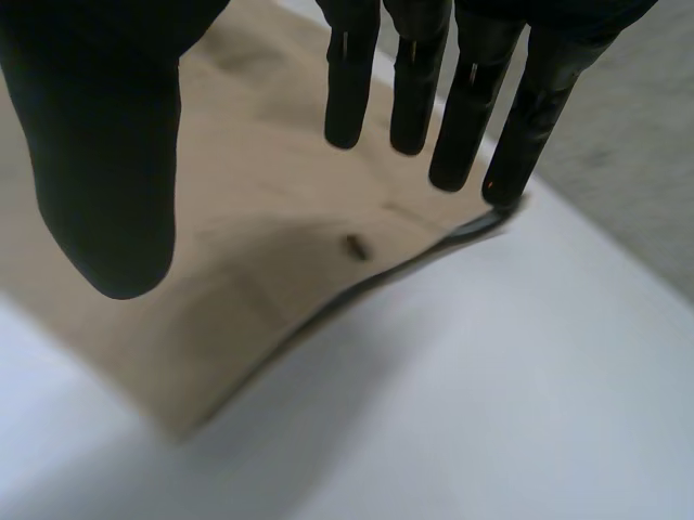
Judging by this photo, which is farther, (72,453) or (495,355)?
(495,355)

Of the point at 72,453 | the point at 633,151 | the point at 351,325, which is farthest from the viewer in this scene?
the point at 633,151

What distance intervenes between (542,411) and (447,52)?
0.561 m

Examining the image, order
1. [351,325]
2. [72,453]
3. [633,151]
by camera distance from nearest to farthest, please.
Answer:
1. [72,453]
2. [351,325]
3. [633,151]

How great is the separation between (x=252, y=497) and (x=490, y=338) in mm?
255

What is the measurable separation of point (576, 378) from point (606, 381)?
0.039 meters

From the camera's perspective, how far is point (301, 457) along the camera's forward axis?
279 mm

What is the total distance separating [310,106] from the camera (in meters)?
0.488

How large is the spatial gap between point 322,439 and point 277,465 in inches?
1.40

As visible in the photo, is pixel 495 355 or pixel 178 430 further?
pixel 495 355

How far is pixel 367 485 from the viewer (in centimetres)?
28.2

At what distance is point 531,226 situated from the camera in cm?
54.7

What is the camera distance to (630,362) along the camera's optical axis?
1.482 feet

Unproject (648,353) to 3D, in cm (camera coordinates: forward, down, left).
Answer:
(47.2, 10.9, -34.1)

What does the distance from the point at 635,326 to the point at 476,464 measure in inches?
12.16

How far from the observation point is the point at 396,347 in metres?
0.359

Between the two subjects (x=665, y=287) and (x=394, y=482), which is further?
(x=665, y=287)

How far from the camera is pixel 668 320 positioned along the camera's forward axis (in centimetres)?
52.7

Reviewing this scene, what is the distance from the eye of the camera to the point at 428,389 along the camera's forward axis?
345mm

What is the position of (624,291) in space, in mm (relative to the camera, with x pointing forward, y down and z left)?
(534, 45, -354)

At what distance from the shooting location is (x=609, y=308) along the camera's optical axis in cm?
50.1

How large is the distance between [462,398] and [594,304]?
25.0cm

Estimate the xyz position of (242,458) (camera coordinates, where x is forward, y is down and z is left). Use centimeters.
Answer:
(26.5, 12.7, 6.3)
